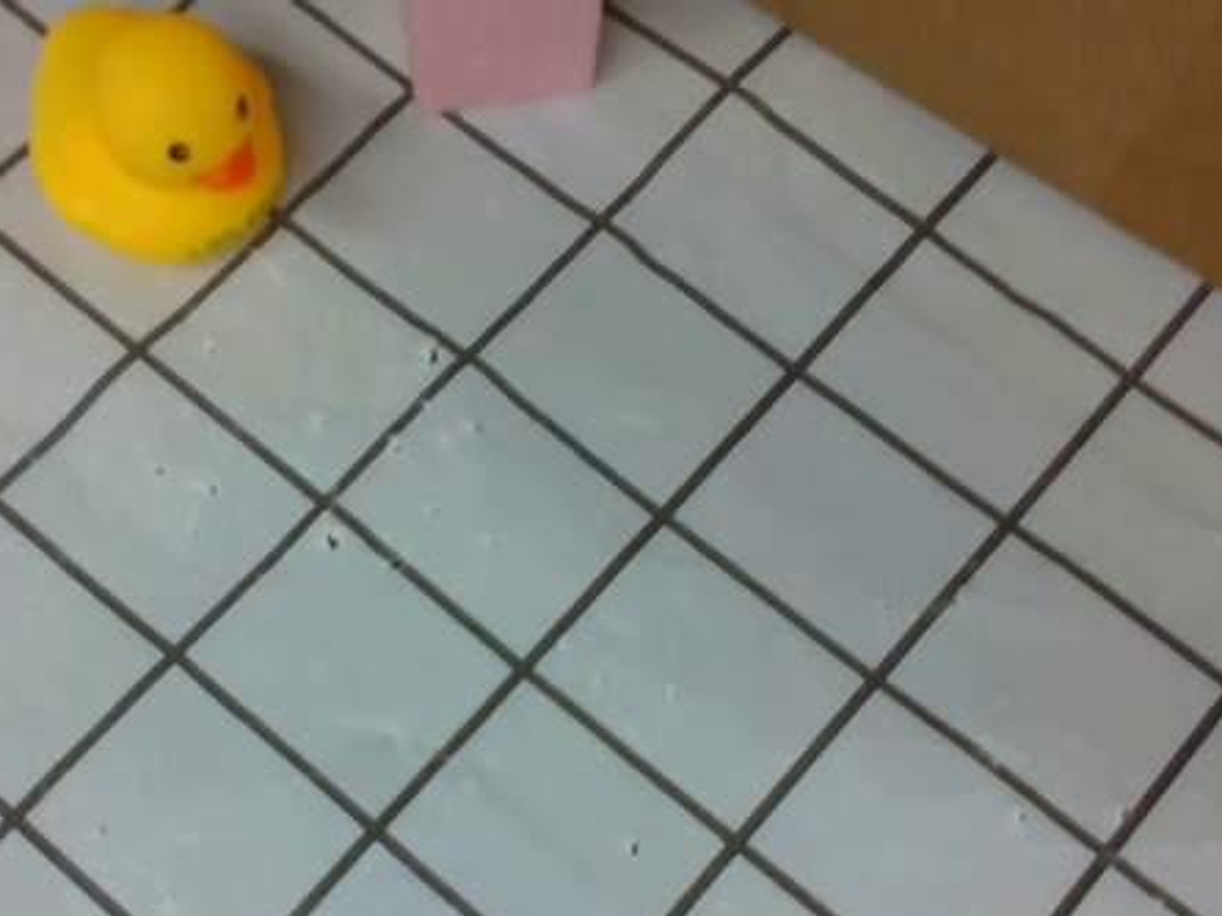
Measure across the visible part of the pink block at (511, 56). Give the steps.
True size ≈ 3.7 cm
Edge pixels: (409, 56), (597, 56)
Apparent size = 597 − 409 = 188 px
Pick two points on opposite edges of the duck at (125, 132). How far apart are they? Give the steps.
True size ≈ 4.8 cm
Edge pixels: (30, 123), (282, 149)
Apparent size = √((282 − 30)² + (149 − 123)²) = 253 px
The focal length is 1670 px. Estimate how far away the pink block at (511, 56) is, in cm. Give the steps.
Distance from the camera = focal length × true size ÷ apparent size = 1670 × 3.7 ÷ 188 = 32.9 cm
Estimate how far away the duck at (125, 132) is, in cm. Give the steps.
Distance from the camera = focal length × true size ÷ apparent size = 1670 × 4.8 ÷ 253 = 31.7 cm
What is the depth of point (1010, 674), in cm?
29.8
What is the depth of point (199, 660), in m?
0.297
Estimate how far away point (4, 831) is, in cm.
28.8
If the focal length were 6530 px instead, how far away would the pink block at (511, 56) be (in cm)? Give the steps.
Distance from the camera = focal length × true size ÷ apparent size = 6530 × 3.7 ÷ 188 = 128.5 cm
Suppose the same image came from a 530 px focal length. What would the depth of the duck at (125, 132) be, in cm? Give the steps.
Distance from the camera = focal length × true size ÷ apparent size = 530 × 4.8 ÷ 253 = 10.1 cm
